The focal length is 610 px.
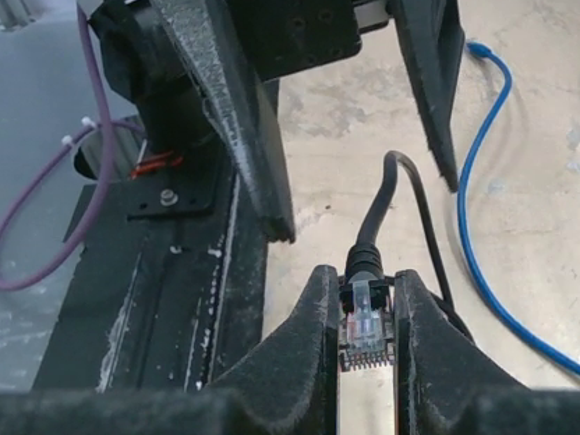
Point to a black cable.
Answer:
[377,208]

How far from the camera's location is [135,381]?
0.403 metres

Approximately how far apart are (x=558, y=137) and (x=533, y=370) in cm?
22.6

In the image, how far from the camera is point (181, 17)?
0.544ft

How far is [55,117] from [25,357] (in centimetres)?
28.1

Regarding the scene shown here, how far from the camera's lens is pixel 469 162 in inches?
18.16

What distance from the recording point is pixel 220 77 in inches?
6.44

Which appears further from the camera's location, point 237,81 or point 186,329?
point 186,329

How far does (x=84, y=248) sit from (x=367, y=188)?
0.224m

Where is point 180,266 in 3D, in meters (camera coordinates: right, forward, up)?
(-0.079, 0.466, -0.037)

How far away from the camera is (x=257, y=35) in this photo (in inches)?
8.19

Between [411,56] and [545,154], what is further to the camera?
[545,154]

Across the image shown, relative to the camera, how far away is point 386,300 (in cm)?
13.1

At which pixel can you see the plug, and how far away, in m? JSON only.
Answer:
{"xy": [365, 322], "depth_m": 0.119}

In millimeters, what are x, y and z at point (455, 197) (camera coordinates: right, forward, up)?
(131, 466, 16)

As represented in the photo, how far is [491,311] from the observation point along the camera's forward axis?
38.8 centimetres

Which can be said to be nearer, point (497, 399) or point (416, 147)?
point (497, 399)

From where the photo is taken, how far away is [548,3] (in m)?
0.639

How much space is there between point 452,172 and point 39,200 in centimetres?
45.9
